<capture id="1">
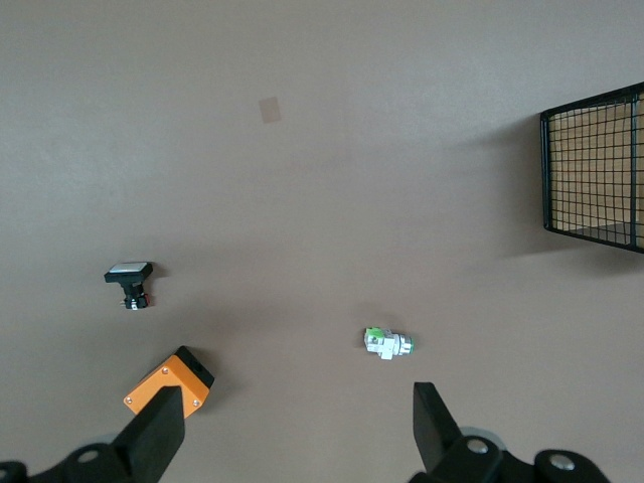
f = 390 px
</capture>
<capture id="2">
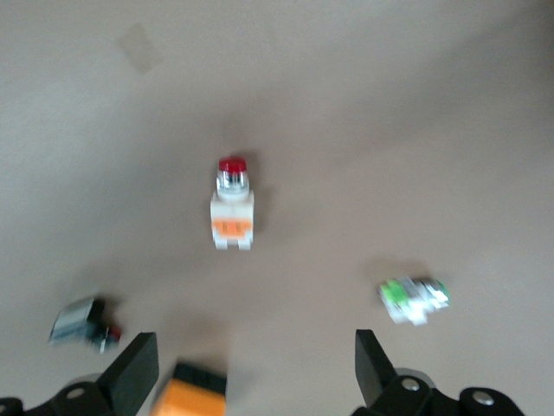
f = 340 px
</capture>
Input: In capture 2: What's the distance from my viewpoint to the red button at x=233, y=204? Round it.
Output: 11 in
